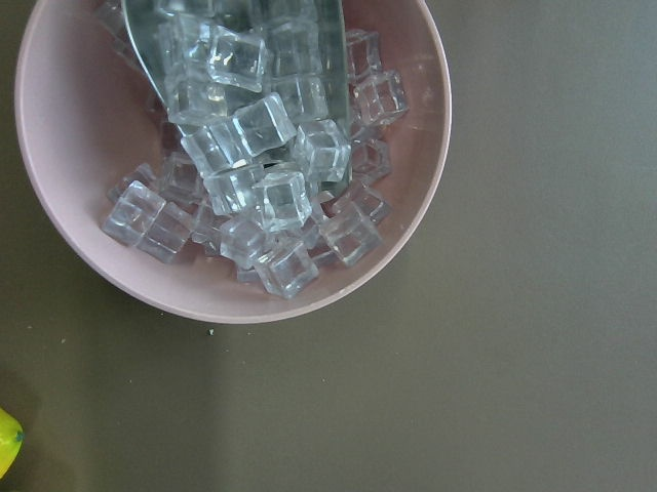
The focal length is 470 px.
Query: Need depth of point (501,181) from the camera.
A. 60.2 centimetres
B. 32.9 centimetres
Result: B.
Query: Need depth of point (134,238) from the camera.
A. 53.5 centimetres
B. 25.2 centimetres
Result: B.
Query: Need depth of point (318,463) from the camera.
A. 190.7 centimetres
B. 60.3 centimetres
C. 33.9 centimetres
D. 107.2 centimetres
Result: C.
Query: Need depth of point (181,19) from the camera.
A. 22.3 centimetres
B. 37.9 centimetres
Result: A.
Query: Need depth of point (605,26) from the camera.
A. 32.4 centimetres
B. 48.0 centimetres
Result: A.
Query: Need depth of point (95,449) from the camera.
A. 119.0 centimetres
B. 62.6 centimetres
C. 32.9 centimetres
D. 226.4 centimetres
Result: C.
